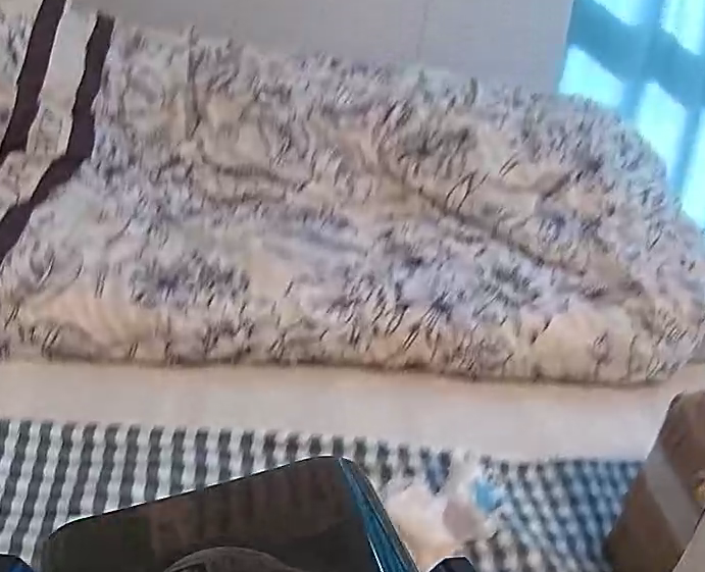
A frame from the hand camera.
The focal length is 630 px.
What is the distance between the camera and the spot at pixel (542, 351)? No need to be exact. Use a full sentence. Measured from the camera, the spot at pixel (542, 351) is 0.64 meters away.
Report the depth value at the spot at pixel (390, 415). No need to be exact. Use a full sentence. Relative to the camera, the spot at pixel (390, 415) sits at a depth of 0.58 meters.
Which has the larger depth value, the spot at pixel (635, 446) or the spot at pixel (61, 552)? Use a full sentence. Of the spot at pixel (635, 446) and the spot at pixel (61, 552), the one with the larger depth is the spot at pixel (635, 446).
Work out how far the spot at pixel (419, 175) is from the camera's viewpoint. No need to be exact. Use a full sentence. The spot at pixel (419, 175) is at a depth of 0.85 meters.
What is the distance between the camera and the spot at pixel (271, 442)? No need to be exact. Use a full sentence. From the lens, the spot at pixel (271, 442) is about 0.50 meters away.
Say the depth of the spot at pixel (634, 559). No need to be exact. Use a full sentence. The spot at pixel (634, 559) sits 0.42 meters from the camera.
